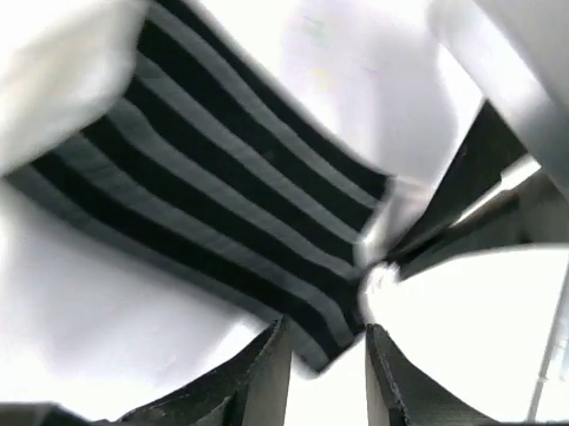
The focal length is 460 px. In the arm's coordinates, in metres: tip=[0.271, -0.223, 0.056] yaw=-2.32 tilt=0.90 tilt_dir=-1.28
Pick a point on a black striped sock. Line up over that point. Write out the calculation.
Black striped sock: pixel (202, 177)
Where the gripper would land: (269, 306)
Error right in the picture ~ -0.026 m
Error up in the picture ~ 0.050 m
Picture right, in the arm's axes = (cos(yaw), sin(yaw)) = (cos(-2.32), sin(-2.32)) = (-0.681, -0.732)
Picture up, in the arm's axes = (-sin(yaw), cos(yaw)) = (0.732, -0.681)
Move = error right * picture right + error up * picture up = -0.026 * (-0.681, -0.732) + 0.050 * (0.732, -0.681) = (0.054, -0.015) m
Target = tip + move = (0.271, -0.223) + (0.054, -0.015) = (0.325, -0.238) m
Distance to move = sqrt(0.054**2 + (-0.015)**2) = 0.056 m
Lined up before the move (within 0.02 m)? 0.056 >= 0.02, so no
